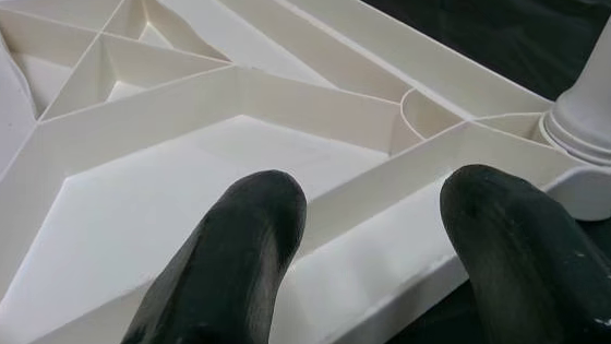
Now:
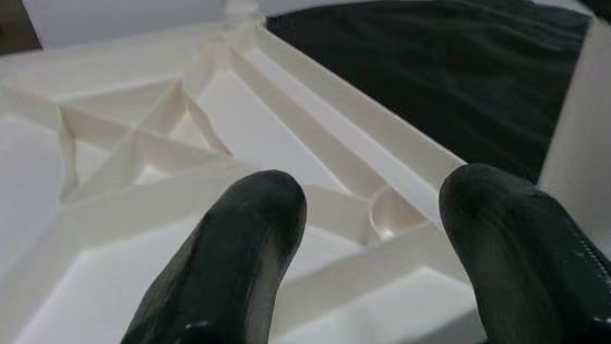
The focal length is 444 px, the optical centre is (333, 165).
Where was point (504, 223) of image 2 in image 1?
on the gripper
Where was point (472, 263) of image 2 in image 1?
on the gripper
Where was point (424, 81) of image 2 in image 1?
[416, 22]
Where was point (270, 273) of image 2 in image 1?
on the gripper
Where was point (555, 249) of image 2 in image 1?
on the gripper
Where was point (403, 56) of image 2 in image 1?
out of view
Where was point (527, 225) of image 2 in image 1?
on the gripper
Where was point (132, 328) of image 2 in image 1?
on the gripper
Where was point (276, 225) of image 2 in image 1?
on the gripper
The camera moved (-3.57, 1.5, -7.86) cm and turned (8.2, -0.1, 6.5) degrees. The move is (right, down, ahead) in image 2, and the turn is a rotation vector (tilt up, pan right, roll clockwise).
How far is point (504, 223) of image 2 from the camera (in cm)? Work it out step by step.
Same point in image 1: it moves with the camera, so can't triangulate
Depth ≈ 7.3 cm
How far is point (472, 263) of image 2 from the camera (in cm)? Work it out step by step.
Same point in image 1: it moves with the camera, so can't triangulate
Depth ≈ 8.6 cm
